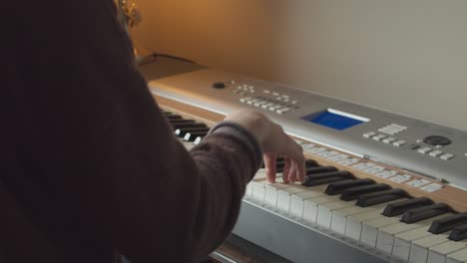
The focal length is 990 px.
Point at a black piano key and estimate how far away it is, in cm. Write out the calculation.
Position in the image: (424, 212)
Opposite edges: (400, 219), (450, 207)
Size in the image = sqrt((450 - 400)**2 + (219 - 207)**2) = 51 px
Actual size ~ 6.0 cm
Depth = focal length * actual size / size in the image = 990 * 6.0 / 51 = 116.5 cm
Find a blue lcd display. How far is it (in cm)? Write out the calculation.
Position in the image: (333, 120)
Opposite edges: (302, 117), (366, 121)
Size in the image = sqrt((366 - 302)**2 + (121 - 117)**2) = 64 px
Actual size ~ 9.4 cm
Depth = focal length * actual size / size in the image = 990 * 9.4 / 64 = 145.4 cm
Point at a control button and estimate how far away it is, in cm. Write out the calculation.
Position in the image: (437, 140)
Opposite edges: (423, 139), (451, 141)
Size in the image = sqrt((451 - 423)**2 + (141 - 139)**2) = 28 px
Actual size ~ 3.8 cm
Depth = focal length * actual size / size in the image = 990 * 3.8 / 28 = 134.4 cm
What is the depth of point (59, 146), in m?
0.868
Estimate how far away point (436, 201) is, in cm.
120.8
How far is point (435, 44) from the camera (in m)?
1.437
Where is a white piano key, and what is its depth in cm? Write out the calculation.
Position in the image: (352, 211)
Opposite edges: (331, 223), (404, 198)
Size in the image = sqrt((404 - 331)**2 + (223 - 198)**2) = 77 px
Actual size ~ 9.0 cm
Depth = focal length * actual size / size in the image = 990 * 9.0 / 77 = 115.7 cm
